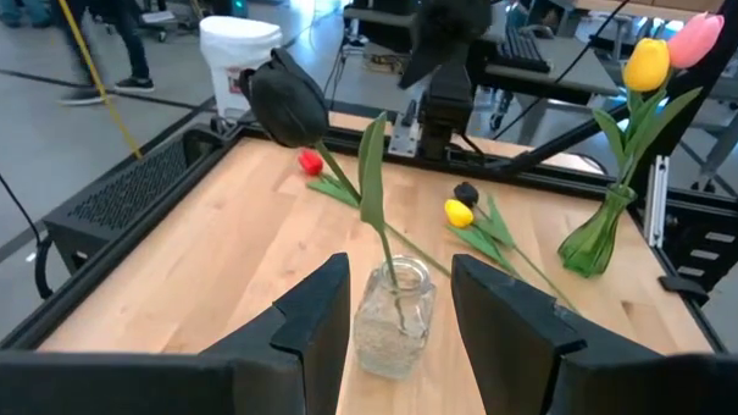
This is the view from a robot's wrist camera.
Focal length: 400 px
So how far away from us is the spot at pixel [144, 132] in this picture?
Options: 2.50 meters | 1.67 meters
2.50 meters

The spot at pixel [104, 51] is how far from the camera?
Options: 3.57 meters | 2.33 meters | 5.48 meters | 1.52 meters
3.57 meters

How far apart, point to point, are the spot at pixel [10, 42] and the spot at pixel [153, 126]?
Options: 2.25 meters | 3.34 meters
2.25 meters

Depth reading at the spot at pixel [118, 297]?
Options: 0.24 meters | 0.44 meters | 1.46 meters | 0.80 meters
0.44 meters

